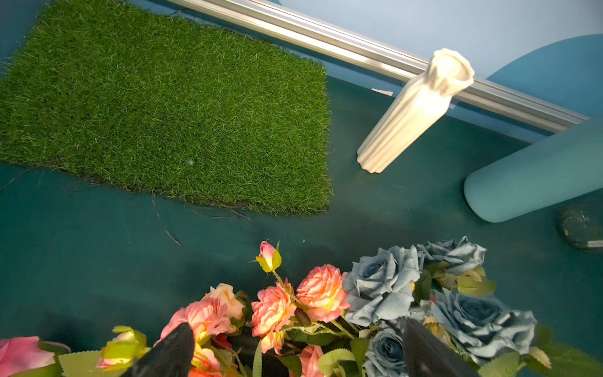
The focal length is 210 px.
- Using the usual image convention with the origin at the top-left corner, which has a smaller row index: the pink bloom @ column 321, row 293 or the white ribbed vase?
- the white ribbed vase
- If the image were mistakenly rotated 180 degrees, which side of centre would the white ribbed vase land on, left or right?
- left
- If the image were flipped top to bottom before planning, on which side, left or right, would the white ribbed vase appear?
- right
